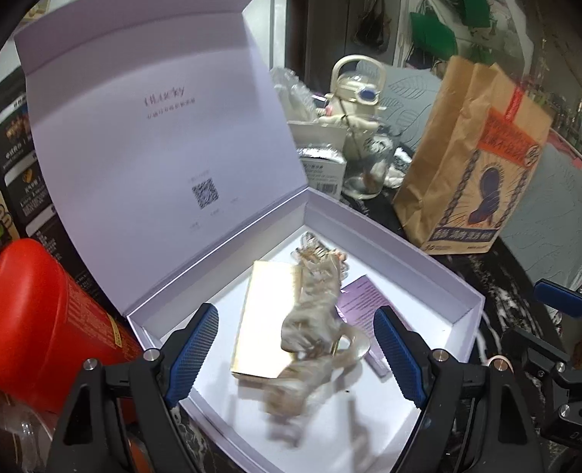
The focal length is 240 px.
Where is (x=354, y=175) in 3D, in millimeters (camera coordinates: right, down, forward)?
(95, -92, 338)

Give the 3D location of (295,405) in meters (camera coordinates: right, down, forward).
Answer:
(0.002, 0.099, 0.112)

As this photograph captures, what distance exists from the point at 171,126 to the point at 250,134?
0.072 meters

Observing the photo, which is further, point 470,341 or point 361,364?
point 361,364

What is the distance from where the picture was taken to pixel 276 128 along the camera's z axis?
21.3 cm

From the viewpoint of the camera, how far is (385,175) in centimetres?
32.5

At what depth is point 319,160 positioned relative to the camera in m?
0.275

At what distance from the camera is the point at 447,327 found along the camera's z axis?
7.65 inches

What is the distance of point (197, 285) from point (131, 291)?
0.198ft

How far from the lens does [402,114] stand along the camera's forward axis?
548mm

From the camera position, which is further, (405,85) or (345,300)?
(405,85)

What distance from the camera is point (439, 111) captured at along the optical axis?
18.7 centimetres

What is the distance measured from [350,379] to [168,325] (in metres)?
0.167

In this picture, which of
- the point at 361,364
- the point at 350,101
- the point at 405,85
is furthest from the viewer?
the point at 405,85

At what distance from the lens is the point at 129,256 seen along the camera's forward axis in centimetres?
14.1

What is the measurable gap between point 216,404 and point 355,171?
1.116 feet

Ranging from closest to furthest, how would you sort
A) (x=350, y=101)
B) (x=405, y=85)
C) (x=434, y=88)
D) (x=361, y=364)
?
(x=361, y=364) < (x=350, y=101) < (x=434, y=88) < (x=405, y=85)

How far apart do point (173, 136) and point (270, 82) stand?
11.5 centimetres

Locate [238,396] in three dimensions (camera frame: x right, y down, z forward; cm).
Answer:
(-4.3, 12.9, 15.5)

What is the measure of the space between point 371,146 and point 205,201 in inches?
10.91

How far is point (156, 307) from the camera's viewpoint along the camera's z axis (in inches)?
6.36

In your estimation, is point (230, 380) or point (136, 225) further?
point (230, 380)

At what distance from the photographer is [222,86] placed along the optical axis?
6.62 inches
